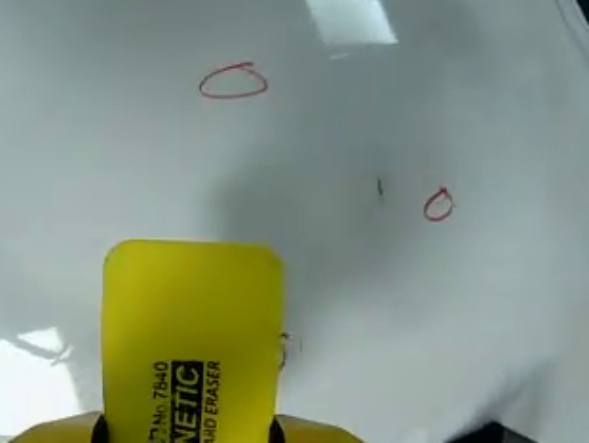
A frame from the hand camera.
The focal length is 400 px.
Looking through the camera, the spot at pixel (291,267) is about 22.9 centimeters away.
The spot at pixel (365,289) is at a depth of 24.2 centimeters.
From the camera's viewpoint, the farther of the spot at pixel (394,14) and the spot at pixel (293,394) is the spot at pixel (394,14).
The scene depth at the spot at pixel (187,37) is 22.4 centimeters.
A straight line from the spot at pixel (365,289) to the spot at pixel (394,14) would be 20.2 centimeters long.
